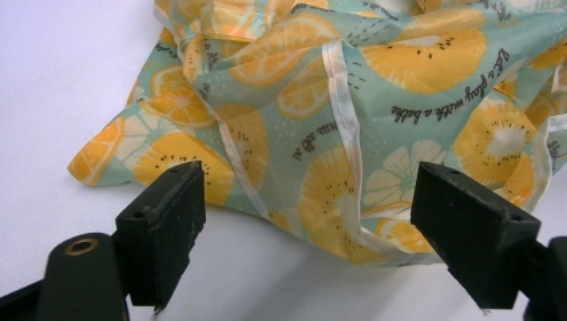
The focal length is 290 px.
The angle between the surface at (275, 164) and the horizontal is 55°.
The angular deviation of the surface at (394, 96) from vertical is 47°.
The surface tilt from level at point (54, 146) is 0°.
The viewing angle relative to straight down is 29°.
